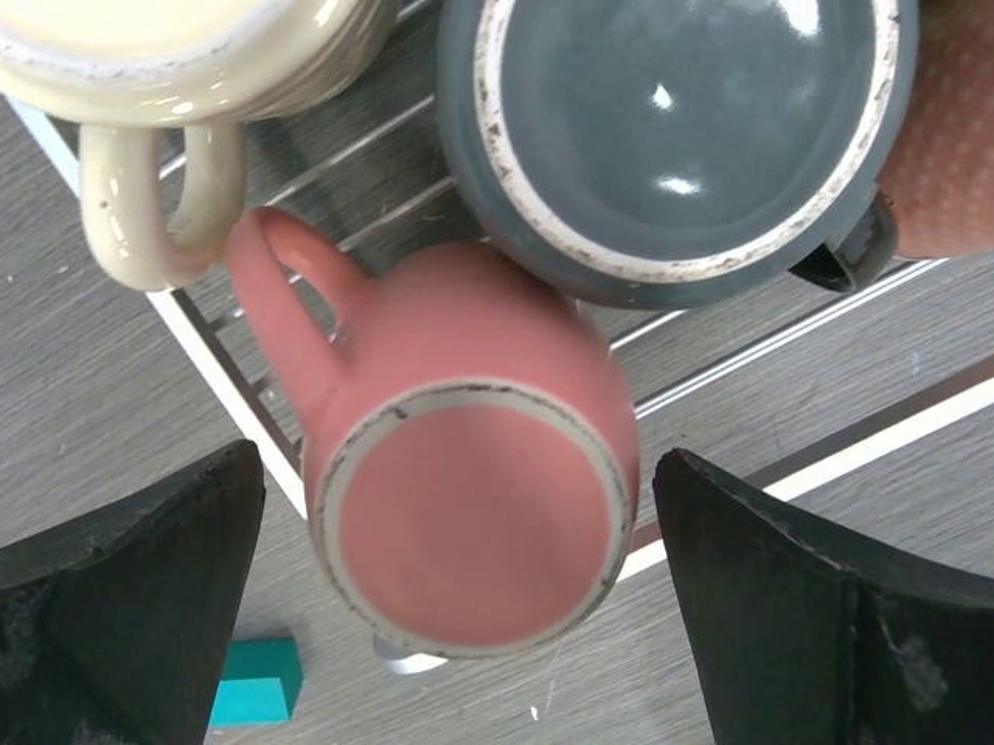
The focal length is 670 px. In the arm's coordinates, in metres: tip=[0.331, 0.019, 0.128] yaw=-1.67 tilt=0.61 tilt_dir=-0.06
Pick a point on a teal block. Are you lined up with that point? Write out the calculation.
Teal block: pixel (261, 683)
Spot straight below the gripper: (456, 462)
Offset right in the picture ≈ -0.089 m
Offset up in the picture ≈ -0.143 m
Picture right, in the arm's axes = (cos(yaw), sin(yaw)) = (cos(-1.67), sin(-1.67)) = (-0.099, -0.995)
Picture up, in the arm's axes = (-sin(yaw), cos(yaw)) = (0.995, -0.099)
Move = offset right × picture right + offset up × picture up = -0.089 × (-0.099, -0.995) + (-0.143) × (0.995, -0.099) = (-0.133, 0.103) m
New position = tip + move = (0.331, 0.019) + (-0.133, 0.103) = (0.198, 0.122) m
Distance to move = √((-0.133)² + 0.103²) = 0.168 m
Lined up (within 0.02 m)? 0.168 ≥ 0.02, so no
